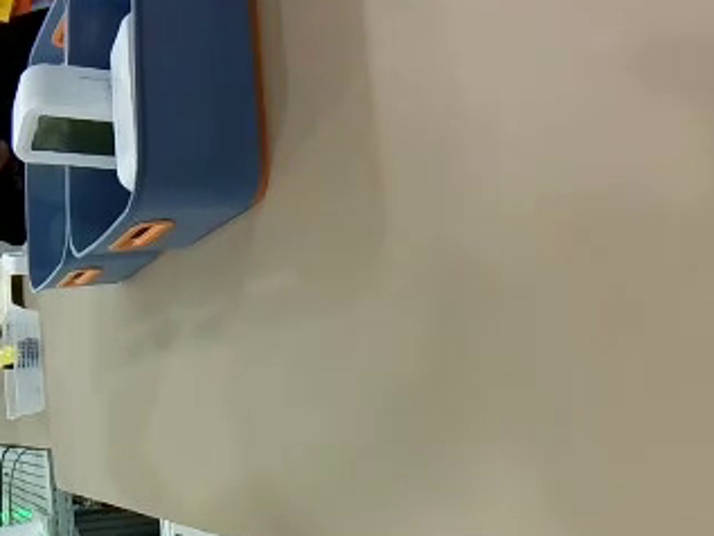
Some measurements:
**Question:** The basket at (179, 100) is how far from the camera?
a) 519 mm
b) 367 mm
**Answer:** a

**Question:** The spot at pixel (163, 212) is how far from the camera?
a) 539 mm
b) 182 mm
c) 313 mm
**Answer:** a

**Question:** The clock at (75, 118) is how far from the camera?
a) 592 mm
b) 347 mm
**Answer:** a

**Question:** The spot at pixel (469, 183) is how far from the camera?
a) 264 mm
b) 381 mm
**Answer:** b

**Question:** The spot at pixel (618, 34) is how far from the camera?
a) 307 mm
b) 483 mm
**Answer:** a

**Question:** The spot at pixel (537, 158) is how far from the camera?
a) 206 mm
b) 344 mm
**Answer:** b

